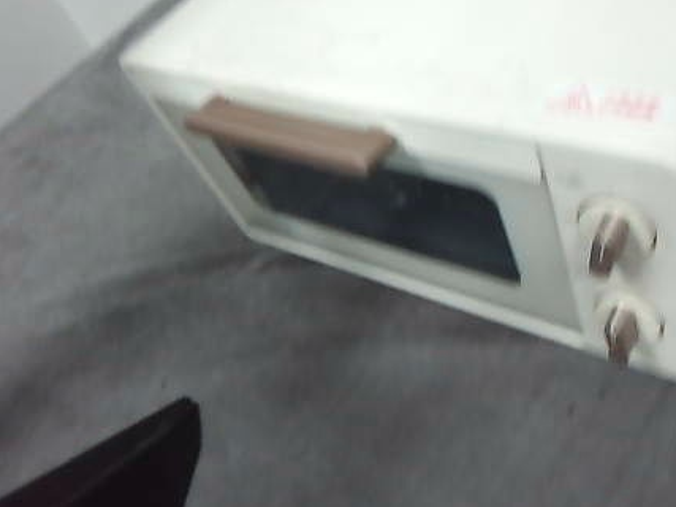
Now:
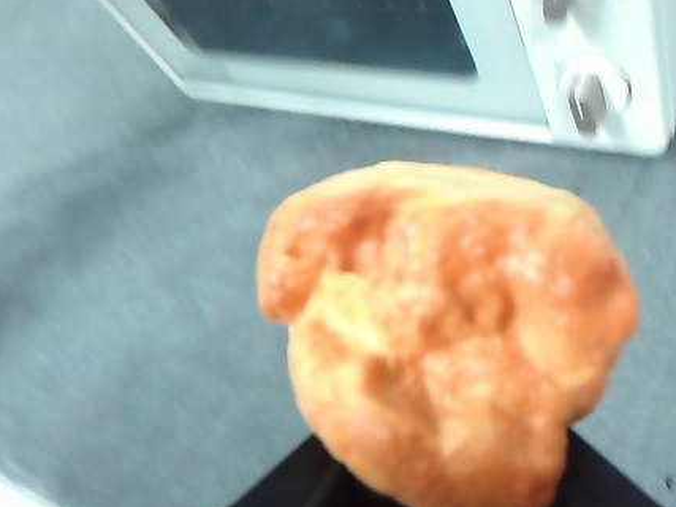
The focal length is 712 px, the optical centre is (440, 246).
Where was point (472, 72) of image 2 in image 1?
[516, 279]
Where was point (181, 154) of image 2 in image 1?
[233, 289]
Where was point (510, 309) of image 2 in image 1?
moved
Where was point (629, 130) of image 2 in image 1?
[658, 356]
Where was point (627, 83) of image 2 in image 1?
[661, 324]
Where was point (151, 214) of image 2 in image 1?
[196, 345]
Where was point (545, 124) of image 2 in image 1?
[578, 330]
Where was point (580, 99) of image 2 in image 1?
[614, 331]
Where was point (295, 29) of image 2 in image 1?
[359, 209]
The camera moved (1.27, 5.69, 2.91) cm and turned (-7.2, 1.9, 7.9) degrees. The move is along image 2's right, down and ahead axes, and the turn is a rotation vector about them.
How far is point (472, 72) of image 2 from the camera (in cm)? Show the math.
Same point in image 1: (516, 279)
Lens distortion: small
Corrected for the turn = (516, 279) rotated by (7.2, -1.9, -7.9) degrees = (490, 181)
Disparity in y = 181 - 72 = 109 px
Pixels from centre = 181 - 246 = -65 px
Depth = (focal length * move down - pixels from centre * move ahead) / disparity = (712 * 5.69 - (-65) * 2.91) / 109 = (4051.28 - (-189.15)) / 109 = 4240.43 / 109 = 38.9 cm
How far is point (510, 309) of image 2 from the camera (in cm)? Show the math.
Same point in image 1: it moved, so can't triangulate
Depth by eye ≈ 8.5 cm
